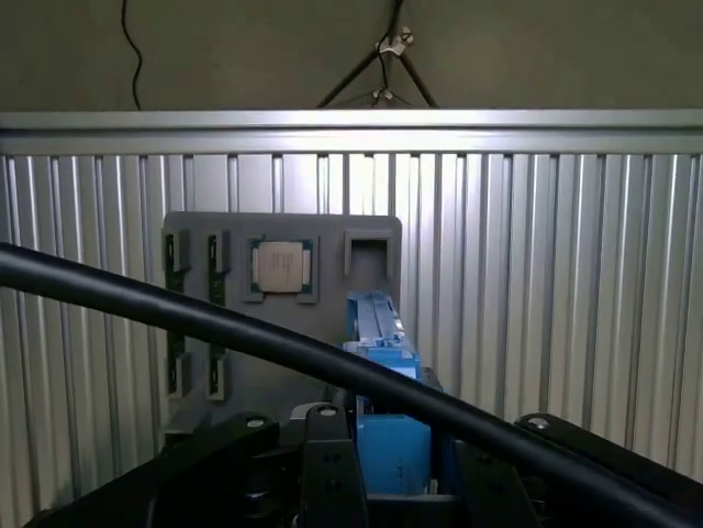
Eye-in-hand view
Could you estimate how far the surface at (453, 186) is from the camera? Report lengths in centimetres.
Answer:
~37.5 cm
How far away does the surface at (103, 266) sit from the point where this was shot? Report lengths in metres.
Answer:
~0.387 m
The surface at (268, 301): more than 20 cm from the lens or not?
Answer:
yes
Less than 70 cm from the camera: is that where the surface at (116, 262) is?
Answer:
yes
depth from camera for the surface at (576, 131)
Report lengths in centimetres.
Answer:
~37.1 cm
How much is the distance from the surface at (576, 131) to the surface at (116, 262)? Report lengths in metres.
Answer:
~0.421 m
